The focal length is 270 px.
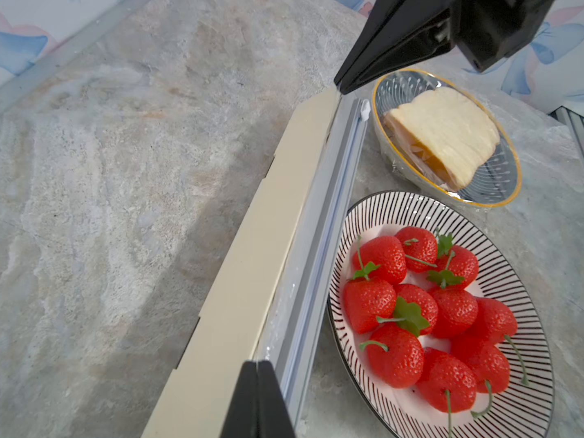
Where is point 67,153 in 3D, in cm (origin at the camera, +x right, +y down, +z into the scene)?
(-19.6, -5.4, 21.6)

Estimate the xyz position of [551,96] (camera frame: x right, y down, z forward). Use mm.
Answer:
(505, -227, 609)

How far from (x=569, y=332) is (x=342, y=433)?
0.30 m

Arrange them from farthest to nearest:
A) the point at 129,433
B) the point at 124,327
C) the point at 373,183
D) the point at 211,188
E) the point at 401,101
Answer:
the point at 401,101 > the point at 373,183 > the point at 211,188 > the point at 124,327 > the point at 129,433

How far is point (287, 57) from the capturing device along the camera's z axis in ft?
1.26

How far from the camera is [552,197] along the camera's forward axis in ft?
1.49

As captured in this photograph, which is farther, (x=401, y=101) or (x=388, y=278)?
(x=401, y=101)

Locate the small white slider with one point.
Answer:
(364, 108)

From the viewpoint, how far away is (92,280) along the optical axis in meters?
0.18

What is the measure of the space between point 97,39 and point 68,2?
0.141 feet

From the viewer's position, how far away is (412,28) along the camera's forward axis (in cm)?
17.6

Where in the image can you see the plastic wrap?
[278,309]

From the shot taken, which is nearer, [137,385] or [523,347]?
[137,385]

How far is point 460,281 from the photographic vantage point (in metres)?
0.26

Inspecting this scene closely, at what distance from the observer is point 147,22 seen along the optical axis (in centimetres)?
31.9

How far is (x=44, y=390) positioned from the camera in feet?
0.50

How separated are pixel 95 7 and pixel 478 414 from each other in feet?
1.76

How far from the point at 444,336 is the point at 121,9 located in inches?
19.75

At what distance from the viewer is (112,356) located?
17.1 centimetres
